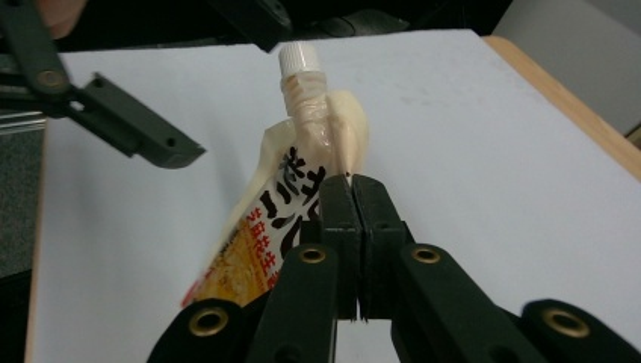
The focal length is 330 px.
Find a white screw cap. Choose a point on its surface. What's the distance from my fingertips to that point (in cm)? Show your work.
Where the fingertips would meet: at (345, 206), depth: about 11.2 cm
White screw cap: at (297, 56), depth: about 11.8 cm
Ahead = object depth - fingertip depth = 11.8 - 11.2 = 0.6 cm
Right of the fingertips: about -1.7 cm
Down from the fingertips: about -5.3 cm
Distance = sqrt(ahead^2 + right^2 + down^2) = sqrt(0.6^2 + (-1.7)^2 + (-5.3)^2) = 5.6 cm
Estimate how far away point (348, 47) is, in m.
0.391
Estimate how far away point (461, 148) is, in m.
0.313
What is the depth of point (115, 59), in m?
0.318
